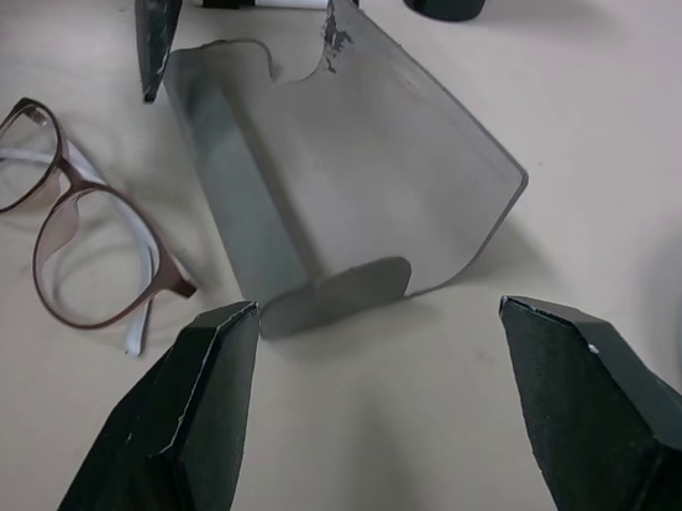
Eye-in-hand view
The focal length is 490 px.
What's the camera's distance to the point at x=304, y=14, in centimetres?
Roughly 31.8 cm.
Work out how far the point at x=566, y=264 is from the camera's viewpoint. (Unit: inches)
7.9 in or so.
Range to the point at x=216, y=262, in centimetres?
Estimated at 18.2 cm.
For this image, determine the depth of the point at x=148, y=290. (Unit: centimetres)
Maybe 16.5 cm.
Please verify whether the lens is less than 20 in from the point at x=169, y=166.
Yes.
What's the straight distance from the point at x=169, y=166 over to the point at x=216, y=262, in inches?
It comes to 2.3 in.
